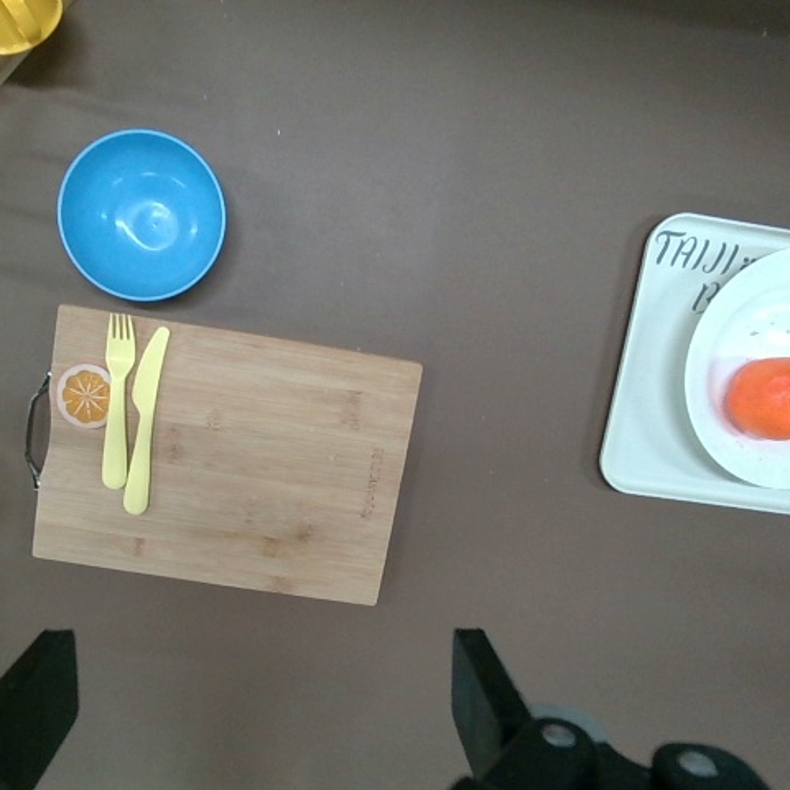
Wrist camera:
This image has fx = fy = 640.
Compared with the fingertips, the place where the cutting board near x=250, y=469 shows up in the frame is higher.
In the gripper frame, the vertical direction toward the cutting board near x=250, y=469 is down.
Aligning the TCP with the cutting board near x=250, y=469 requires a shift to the left.
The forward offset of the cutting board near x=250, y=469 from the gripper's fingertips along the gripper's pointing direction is 427 mm.
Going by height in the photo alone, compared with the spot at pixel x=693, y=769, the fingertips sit higher.
